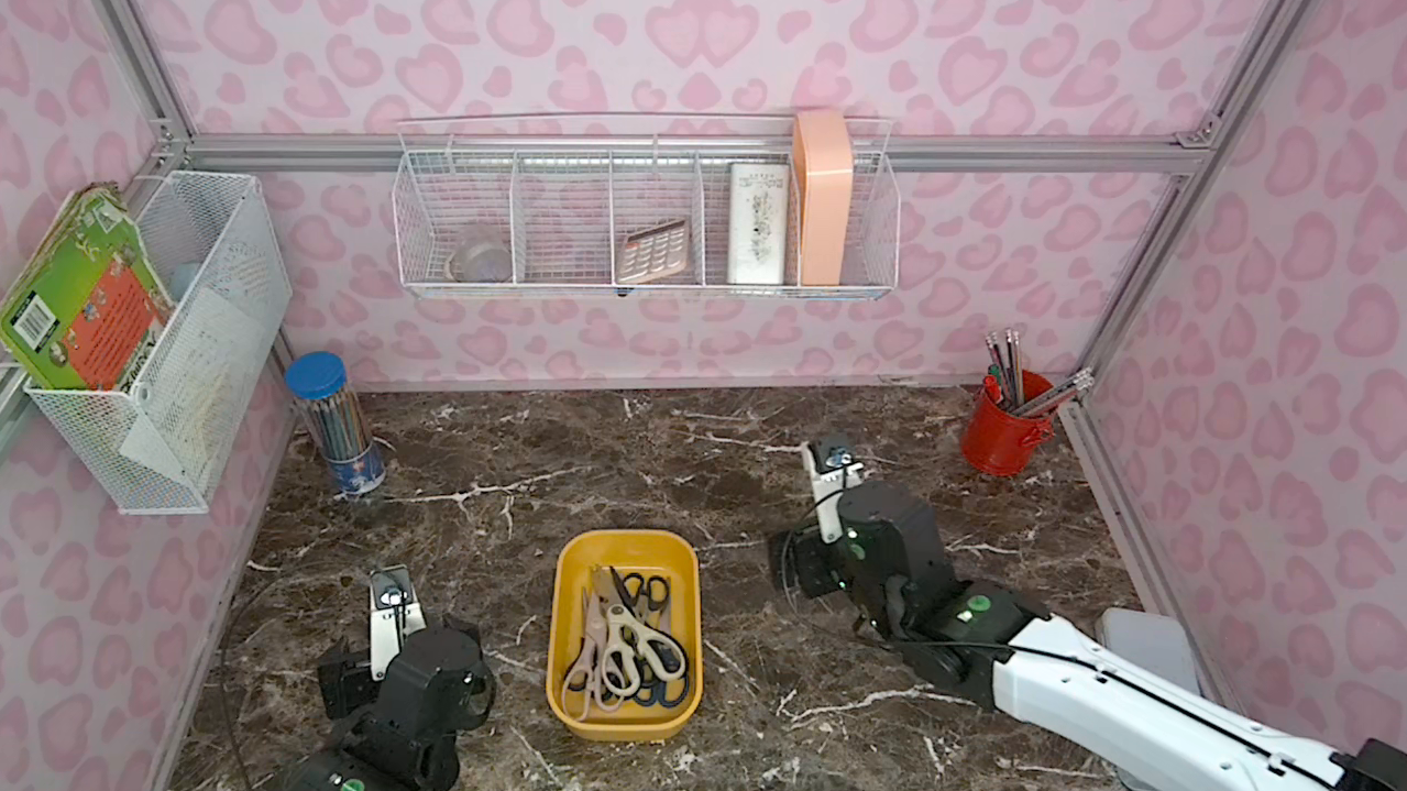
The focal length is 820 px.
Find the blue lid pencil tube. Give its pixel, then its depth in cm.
(356, 463), 108.1 cm
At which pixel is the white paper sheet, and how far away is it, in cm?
(190, 408), 83.9 cm
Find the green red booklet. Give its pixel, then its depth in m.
(85, 303), 0.731 m
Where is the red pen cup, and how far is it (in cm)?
(1009, 438), 108.5 cm
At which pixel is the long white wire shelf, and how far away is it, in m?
(558, 207), 1.021 m
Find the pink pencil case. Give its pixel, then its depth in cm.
(824, 138), 83.6 cm
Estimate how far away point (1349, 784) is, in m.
0.442
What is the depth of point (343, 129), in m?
0.966
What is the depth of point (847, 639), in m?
0.969
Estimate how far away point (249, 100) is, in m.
0.944
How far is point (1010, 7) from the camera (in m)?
0.874
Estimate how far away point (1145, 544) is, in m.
1.097
